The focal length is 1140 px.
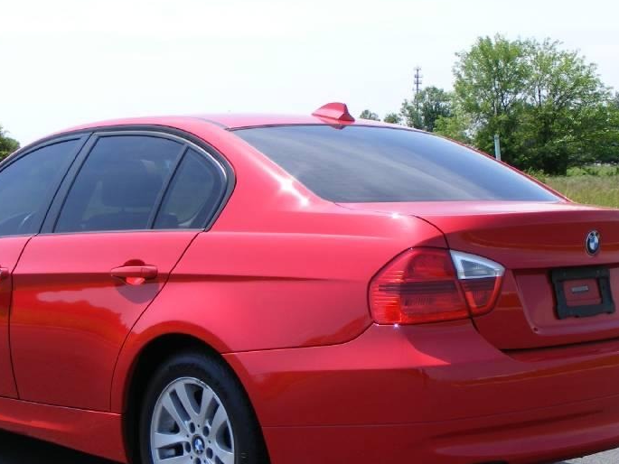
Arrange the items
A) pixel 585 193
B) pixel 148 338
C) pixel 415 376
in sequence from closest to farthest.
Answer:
1. pixel 415 376
2. pixel 148 338
3. pixel 585 193

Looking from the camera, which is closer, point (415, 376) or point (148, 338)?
point (415, 376)

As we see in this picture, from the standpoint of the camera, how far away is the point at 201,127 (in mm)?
4691

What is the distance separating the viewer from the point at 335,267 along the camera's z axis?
147 inches

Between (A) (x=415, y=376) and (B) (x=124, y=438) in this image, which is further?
(B) (x=124, y=438)

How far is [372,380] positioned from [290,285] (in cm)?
45

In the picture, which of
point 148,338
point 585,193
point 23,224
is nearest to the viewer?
point 148,338

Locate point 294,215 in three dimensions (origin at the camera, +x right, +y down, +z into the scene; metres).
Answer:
(-0.05, -0.06, 4.02)

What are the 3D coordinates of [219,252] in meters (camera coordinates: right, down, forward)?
(-0.33, 0.07, 4.12)

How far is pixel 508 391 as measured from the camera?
144 inches

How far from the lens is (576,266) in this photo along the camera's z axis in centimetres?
396

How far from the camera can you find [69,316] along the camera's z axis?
4.63 metres

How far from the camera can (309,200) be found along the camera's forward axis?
160 inches

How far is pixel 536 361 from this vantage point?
12.3ft

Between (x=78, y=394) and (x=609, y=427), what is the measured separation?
2086mm

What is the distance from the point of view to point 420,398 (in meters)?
3.56

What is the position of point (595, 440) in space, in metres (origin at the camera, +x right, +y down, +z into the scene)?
(0.96, 0.70, 3.88)

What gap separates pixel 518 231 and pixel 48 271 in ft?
6.76

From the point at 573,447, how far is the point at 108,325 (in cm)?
181

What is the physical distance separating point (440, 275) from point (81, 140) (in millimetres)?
2241

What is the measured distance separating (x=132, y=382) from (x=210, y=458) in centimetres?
49

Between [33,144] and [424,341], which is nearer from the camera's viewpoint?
[424,341]

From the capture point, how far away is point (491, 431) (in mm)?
3660
